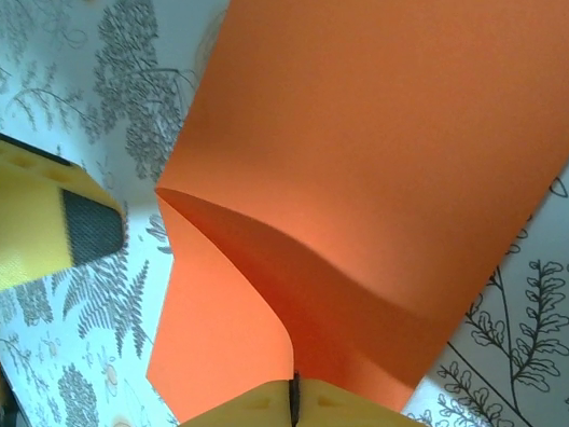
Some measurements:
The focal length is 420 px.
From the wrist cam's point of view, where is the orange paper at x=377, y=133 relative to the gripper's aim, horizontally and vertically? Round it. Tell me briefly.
Shift 1 inch to the right and 2 inches up.

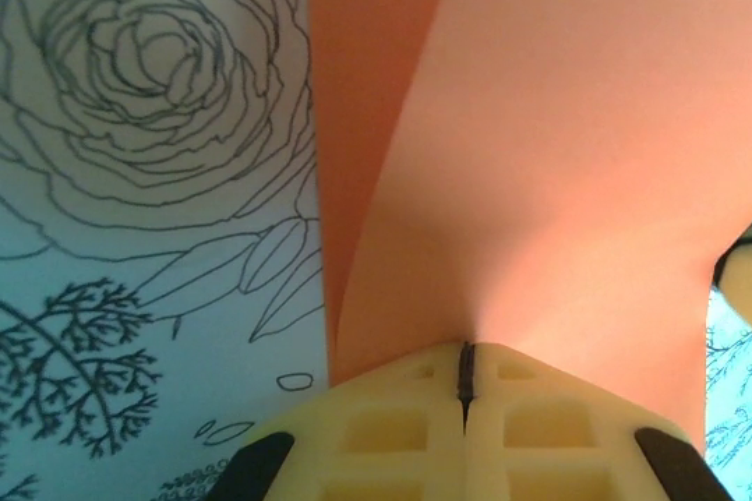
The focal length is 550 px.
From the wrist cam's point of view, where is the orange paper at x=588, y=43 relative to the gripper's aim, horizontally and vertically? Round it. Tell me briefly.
Shift 1 inch to the right and 2 inches up.

